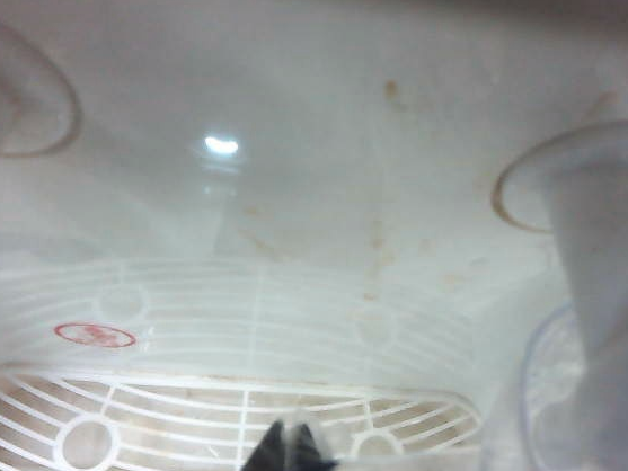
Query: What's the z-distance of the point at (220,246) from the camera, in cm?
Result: 11.9
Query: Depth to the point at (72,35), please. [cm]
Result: 6.9
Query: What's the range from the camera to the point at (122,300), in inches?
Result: 5.9
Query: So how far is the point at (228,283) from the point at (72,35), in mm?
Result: 79
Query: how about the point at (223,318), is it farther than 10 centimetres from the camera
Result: yes
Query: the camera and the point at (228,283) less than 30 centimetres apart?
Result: yes
